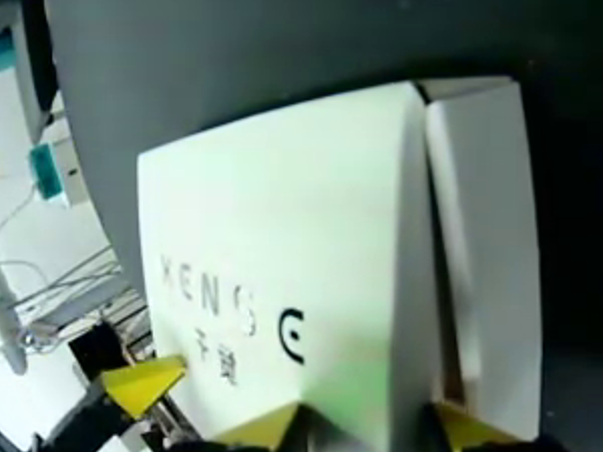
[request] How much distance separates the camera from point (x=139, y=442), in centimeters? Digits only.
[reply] 303.9
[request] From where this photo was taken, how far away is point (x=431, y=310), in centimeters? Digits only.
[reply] 8.8
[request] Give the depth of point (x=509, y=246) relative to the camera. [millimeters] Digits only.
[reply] 90
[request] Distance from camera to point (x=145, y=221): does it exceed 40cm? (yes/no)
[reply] no
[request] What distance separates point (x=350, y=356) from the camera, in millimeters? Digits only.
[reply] 95
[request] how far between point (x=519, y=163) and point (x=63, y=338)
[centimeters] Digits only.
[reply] 192.3
